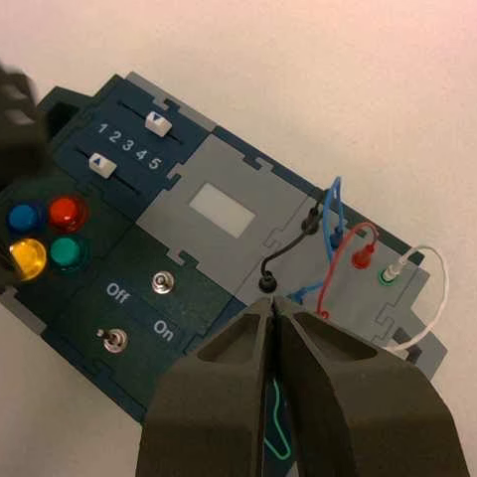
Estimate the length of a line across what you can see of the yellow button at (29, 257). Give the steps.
Physical size ~ 3.2 cm
Opposite edges: (22, 238), (37, 276)
Size in the image = sqrt((37 - 22)**2 + (276 - 238)**2) = 41 px
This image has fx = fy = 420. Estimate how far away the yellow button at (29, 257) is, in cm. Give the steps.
Depth = focal length * physical size / size in the image = 420 * 3.2 / 41 = 32.8 cm
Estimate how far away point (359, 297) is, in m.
0.313
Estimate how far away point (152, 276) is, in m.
0.321
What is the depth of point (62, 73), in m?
0.490
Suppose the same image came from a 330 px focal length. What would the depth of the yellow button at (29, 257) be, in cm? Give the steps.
Depth = focal length * physical size / size in the image = 330 * 3.2 / 41 = 25.8 cm
